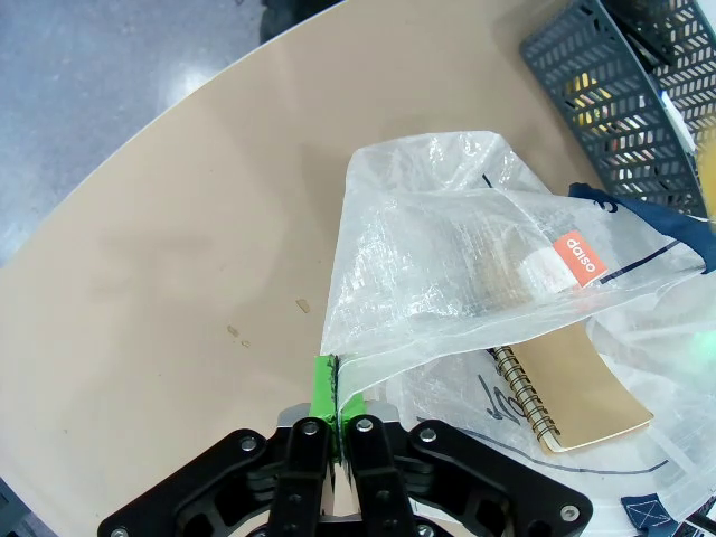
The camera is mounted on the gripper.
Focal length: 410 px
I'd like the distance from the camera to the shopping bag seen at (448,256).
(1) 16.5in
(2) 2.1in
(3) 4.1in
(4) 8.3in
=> 4
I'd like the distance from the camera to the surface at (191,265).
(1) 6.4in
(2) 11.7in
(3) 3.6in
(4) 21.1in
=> 2
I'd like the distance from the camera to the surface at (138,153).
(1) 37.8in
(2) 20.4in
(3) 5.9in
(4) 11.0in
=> 4
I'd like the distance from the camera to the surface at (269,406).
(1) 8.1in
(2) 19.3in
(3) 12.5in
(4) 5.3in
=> 3
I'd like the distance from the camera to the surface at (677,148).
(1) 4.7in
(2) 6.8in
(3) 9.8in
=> 3
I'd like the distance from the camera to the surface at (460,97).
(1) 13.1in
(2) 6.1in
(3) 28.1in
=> 1
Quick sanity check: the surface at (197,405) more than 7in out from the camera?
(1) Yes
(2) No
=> 1
